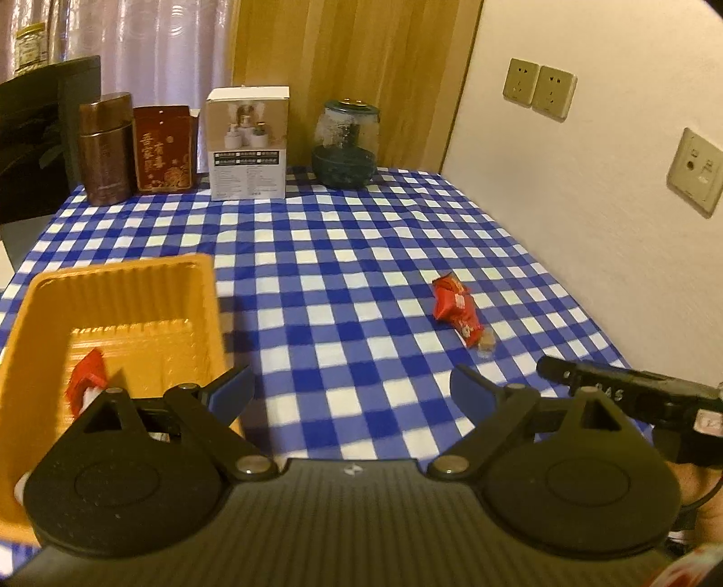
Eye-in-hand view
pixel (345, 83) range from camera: 0.597 m
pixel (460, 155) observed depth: 0.726 m
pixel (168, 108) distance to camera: 0.436 m
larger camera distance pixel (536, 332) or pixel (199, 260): Pixel (536, 332)
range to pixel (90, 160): 0.425 m
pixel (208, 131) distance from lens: 0.465 m
